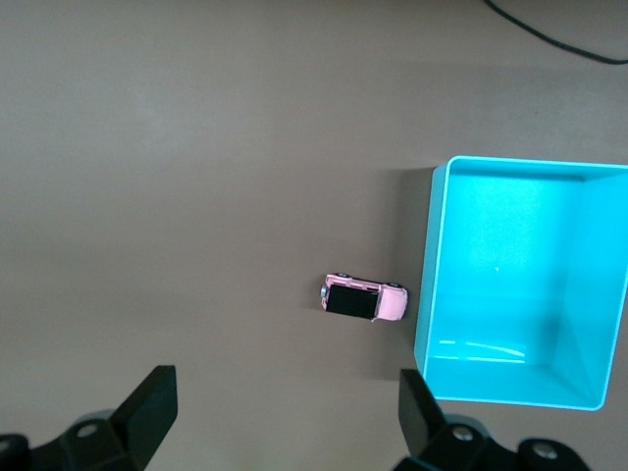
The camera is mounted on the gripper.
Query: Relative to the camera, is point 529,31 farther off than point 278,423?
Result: No
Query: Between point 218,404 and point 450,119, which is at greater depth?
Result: Of point 218,404 and point 450,119, the camera is farther from point 218,404.
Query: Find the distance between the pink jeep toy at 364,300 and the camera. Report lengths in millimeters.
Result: The distance between the camera and the pink jeep toy at 364,300 comes out to 556 mm.
